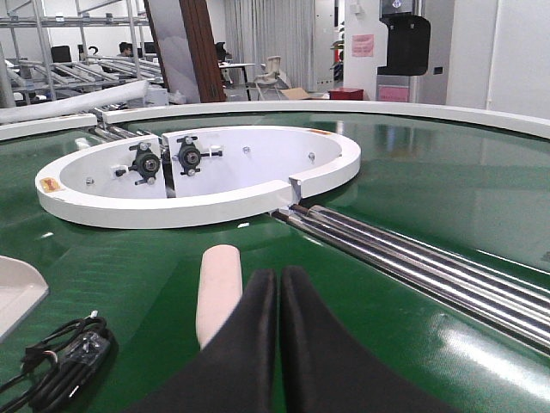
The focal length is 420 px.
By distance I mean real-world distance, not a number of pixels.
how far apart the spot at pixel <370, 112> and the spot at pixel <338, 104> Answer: 143 mm
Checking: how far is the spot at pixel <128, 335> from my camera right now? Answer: 401 mm
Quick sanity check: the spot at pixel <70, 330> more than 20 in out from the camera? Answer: no
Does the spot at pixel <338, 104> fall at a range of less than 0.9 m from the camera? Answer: no
